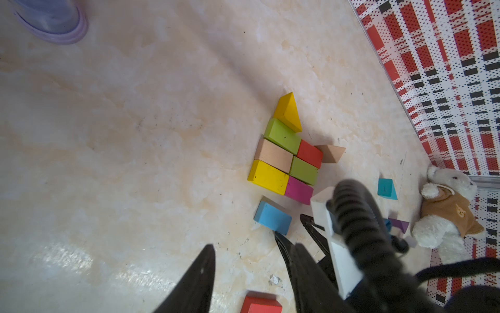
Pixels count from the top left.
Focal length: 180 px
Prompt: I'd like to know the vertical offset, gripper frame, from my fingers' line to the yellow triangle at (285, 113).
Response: Up: 2.3 cm

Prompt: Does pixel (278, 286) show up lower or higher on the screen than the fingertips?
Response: Lower

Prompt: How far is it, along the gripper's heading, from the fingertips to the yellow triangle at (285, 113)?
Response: 18.7 cm

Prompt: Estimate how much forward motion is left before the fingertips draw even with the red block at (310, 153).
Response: 20.2 cm

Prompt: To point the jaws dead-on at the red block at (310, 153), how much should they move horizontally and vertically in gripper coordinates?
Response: Right: 9.7 cm, down: 4.4 cm

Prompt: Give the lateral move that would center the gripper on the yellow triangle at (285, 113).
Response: Right: 4.8 cm

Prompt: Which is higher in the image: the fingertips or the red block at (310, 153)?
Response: The red block at (310, 153)

